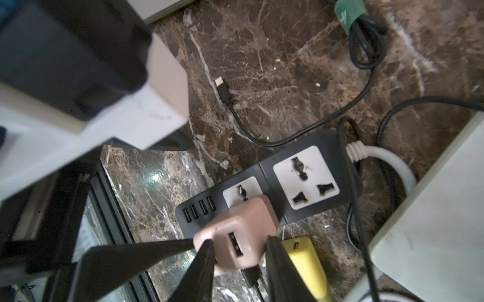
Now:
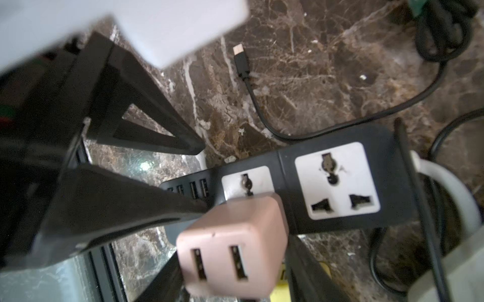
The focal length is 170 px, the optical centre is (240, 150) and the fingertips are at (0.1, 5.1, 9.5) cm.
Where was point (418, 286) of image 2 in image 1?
[373, 241]
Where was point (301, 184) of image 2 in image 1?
[281, 184]
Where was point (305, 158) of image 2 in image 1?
[280, 165]
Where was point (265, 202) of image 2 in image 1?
[253, 202]
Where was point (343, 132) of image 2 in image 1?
[302, 140]
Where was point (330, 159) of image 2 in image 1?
[298, 161]
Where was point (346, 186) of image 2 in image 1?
[313, 179]
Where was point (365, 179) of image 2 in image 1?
[325, 172]
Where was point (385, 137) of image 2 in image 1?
[332, 139]
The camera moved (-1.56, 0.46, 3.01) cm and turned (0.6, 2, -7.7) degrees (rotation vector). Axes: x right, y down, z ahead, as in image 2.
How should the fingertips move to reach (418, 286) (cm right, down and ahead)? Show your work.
In image 1: (373, 241)
Lens distortion: small
Without the rotation = (373, 241) rotated by (-0.6, -2, 7.7) degrees = (351, 257)
Shift in x = 351 - 418 = -67 px
Pixels from centre = 351 - 240 = 111 px
Depth = (focal length * move right - pixels from centre * move ahead) / shift = (170 * (-1.56) - 111 * 3.01) / (-67) = (-265.2 - 334.11) / (-67) = -599.31 / (-67) = 8.9 cm
Right of the camera ≈ 9.4 cm
Down from the camera ≈ 6.7 cm
Offset = (right, down, depth) - fingertips = (9.4, 6.7, 8.9) - (0.1, 5.1, 9.5) = (9.3, 1.6, -0.6) cm
Would the fingertips close on that exact spot? no
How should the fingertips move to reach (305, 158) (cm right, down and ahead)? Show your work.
In image 1: (280, 165)
Lens distortion: small
Without the rotation = (280, 165) rotated by (-0.6, -2, 7.7) degrees = (271, 171)
Shift in x = 271 - 305 = -34 px
Pixels from centre = 271 - 240 = 31 px
Depth = (focal length * move right - pixels from centre * move ahead) / shift = (170 * (-1.56) - 31 * 3.01) / (-34) = (-265.2 - 93.31) / (-34) = -358.51 / (-34) = 10.5 cm
Right of the camera = (x - centre x) * depth / focal length = (305 - 240) * 10.5 / 170 = 4.0 cm
Down from the camera = (y - centre y) * depth / focal length = (158 - 150) * 10.5 / 170 = 0.5 cm
Offset = (right, down, depth) - fingertips = (4.0, 0.5, 10.5) - (0.1, 5.1, 9.5) = (3.9, -4.6, 1.0) cm
Would the fingertips close on that exact spot? no
